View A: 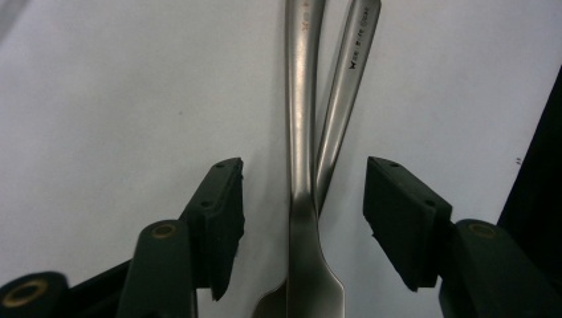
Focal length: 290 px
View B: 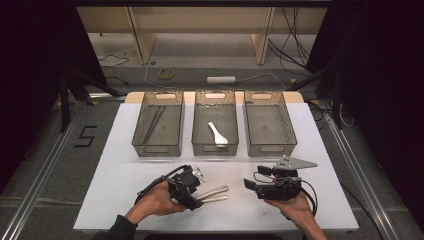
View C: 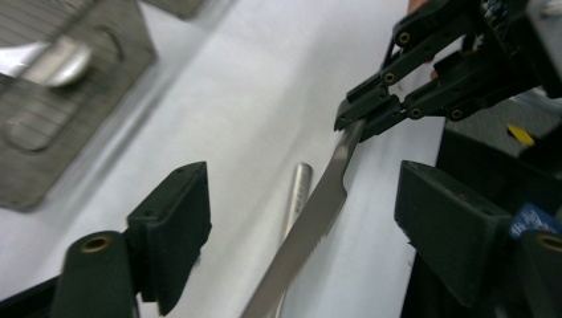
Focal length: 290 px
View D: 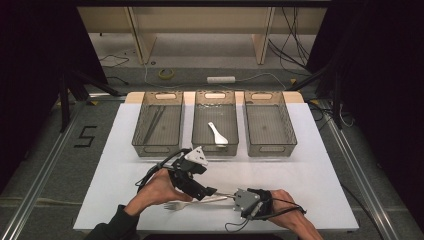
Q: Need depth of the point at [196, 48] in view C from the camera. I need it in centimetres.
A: 24.4 cm
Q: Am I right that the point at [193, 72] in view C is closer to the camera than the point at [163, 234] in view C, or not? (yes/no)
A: no
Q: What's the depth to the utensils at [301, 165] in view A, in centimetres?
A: 11.4 cm
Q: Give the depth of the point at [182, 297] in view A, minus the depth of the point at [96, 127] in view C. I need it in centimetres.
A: -15.4 cm
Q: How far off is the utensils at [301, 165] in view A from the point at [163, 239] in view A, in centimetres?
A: 6.4 cm
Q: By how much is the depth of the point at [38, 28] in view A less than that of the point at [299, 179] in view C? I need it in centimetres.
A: 9.4 cm
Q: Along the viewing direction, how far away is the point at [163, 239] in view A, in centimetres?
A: 6.1 cm
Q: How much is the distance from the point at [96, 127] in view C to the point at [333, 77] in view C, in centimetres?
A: 18.9 cm
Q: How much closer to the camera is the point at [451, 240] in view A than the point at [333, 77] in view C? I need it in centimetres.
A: 18.4 cm
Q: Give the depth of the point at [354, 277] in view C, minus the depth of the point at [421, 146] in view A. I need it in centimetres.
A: 6.6 cm
